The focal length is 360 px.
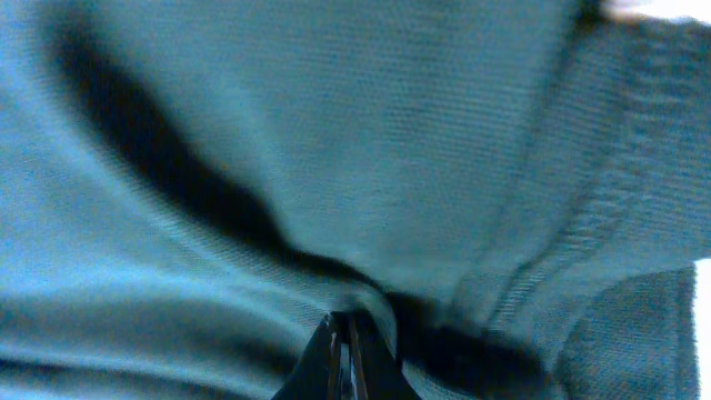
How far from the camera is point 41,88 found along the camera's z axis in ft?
0.288

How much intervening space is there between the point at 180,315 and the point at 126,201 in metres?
0.052

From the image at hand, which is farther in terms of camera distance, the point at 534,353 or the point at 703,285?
the point at 534,353

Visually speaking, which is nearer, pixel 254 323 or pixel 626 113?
pixel 626 113

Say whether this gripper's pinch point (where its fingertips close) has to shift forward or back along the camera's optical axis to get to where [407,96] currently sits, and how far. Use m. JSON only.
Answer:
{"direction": "back", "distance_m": 0.020}

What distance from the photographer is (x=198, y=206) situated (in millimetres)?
101

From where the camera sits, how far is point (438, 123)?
0.076 m

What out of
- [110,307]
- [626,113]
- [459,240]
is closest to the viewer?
[626,113]

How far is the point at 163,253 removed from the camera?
0.360 ft

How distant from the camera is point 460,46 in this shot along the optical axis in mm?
68

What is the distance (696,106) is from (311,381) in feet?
0.270

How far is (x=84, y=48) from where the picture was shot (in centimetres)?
8.4

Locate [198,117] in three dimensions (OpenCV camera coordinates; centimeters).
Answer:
(-3.8, -2.0, 8.9)

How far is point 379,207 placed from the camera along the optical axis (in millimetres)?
88

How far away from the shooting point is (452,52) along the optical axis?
0.069m

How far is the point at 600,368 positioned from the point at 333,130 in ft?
0.319

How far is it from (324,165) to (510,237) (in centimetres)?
4.8

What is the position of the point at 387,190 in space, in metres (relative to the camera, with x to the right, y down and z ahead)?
(0.008, -0.002, 0.085)

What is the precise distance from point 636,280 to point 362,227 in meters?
0.070

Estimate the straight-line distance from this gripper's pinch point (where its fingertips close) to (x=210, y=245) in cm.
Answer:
4.6

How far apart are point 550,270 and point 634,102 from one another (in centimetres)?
4.3

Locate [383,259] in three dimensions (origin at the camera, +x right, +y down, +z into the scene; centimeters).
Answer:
(0.9, 1.6, 9.8)

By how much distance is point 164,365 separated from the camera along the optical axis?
0.139 metres

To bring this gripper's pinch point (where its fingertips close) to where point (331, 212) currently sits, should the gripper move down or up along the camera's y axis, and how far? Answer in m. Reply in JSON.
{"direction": "up", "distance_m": 0.031}

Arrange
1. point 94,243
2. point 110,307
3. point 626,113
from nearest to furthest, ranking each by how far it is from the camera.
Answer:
point 626,113 → point 94,243 → point 110,307

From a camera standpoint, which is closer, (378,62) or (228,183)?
(378,62)

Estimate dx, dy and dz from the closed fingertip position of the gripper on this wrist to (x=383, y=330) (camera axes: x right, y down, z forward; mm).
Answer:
(9, 3, 10)
